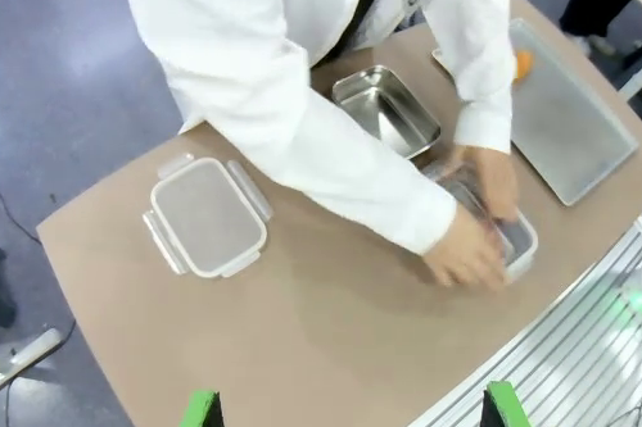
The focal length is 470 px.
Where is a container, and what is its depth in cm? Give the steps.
Location: (374, 96)
Edges: (351, 76), (429, 146)
Span in pixels = sqrt((429 - 351)**2 + (146 - 76)**2) = 105 px
Real span ~ 18.6 cm
Distance from the camera = focal length * real span / span in pixels = 470 * 18.6 / 105 = 83.3 cm
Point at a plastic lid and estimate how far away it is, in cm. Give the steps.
Location: (215, 227)
Edges: (172, 244), (244, 195)
Span in pixels = sqrt((244 - 172)**2 + (244 - 195)**2) = 87 px
Real span ~ 13.6 cm
Distance from the camera = focal length * real span / span in pixels = 470 * 13.6 / 87 = 73.5 cm
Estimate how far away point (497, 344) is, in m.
0.708
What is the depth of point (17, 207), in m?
1.482
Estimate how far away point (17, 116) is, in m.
1.584
